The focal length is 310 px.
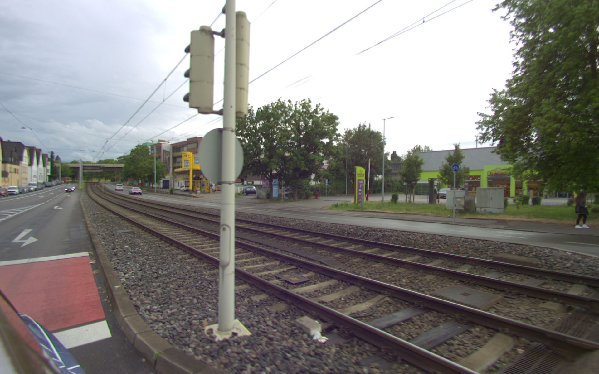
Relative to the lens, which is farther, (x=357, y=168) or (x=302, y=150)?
(x=302, y=150)

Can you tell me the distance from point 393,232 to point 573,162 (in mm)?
11516

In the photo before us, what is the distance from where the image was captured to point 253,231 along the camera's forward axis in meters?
12.3

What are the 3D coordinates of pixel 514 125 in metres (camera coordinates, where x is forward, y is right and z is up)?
(15.91, 11.23, 3.00)

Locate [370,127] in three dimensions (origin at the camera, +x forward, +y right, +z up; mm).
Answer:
(55038, 13392, 10020)

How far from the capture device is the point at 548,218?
50.2 feet

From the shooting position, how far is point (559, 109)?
13120mm

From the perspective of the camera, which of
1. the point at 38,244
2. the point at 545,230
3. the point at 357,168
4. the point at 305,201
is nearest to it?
the point at 38,244

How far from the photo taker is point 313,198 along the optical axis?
40.3m

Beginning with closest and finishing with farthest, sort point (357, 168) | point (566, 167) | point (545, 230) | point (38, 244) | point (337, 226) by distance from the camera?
point (38, 244) < point (337, 226) < point (545, 230) < point (566, 167) < point (357, 168)

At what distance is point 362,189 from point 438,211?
5904mm

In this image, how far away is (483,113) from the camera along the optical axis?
57.8 ft

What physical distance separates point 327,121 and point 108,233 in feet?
98.1

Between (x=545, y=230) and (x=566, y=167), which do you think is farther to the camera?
(x=566, y=167)

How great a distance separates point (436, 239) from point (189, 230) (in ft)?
30.9

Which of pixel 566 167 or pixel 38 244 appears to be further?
pixel 566 167

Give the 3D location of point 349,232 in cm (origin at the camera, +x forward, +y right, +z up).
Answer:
(1117, 197, -160)

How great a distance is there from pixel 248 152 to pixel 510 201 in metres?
24.6

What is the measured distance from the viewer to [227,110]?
10.3ft

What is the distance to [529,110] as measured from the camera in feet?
51.3

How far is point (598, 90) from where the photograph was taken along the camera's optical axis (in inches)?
485

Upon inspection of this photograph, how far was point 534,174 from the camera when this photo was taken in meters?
18.2

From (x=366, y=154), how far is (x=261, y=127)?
87.5 feet
